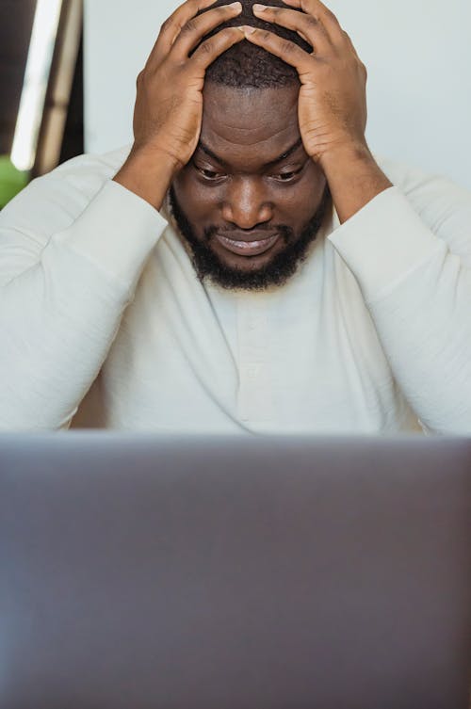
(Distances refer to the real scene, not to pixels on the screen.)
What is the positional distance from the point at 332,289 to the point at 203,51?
42 centimetres

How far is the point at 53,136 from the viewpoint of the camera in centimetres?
259

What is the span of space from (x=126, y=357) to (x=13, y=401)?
0.97 feet

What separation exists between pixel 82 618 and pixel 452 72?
74.2 inches

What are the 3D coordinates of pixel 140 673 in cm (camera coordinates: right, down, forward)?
(-6, 19, 58)

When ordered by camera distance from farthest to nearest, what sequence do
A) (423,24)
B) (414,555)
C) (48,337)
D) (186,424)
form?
(423,24) > (186,424) > (48,337) > (414,555)

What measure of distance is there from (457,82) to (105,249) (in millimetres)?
1346

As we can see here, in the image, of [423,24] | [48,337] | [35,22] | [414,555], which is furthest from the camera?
[35,22]

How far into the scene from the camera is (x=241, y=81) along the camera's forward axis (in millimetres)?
1267

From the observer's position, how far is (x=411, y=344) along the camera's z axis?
1141 millimetres

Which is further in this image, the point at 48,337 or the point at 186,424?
the point at 186,424

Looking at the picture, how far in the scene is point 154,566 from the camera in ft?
1.87

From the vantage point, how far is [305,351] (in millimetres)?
1447

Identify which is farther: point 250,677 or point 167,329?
point 167,329

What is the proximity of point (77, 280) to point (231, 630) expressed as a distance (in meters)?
0.63

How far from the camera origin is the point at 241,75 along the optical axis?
4.15 ft

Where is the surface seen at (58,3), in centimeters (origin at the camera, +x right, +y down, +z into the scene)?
(-47, -94, 255)

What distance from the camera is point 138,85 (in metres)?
1.30

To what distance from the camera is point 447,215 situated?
1.40 m

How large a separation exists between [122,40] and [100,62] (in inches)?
2.9

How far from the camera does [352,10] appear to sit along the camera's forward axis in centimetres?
215

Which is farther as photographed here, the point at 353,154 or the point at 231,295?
the point at 231,295

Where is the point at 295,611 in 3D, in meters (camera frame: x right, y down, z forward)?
(0.04, 0.16, 0.58)
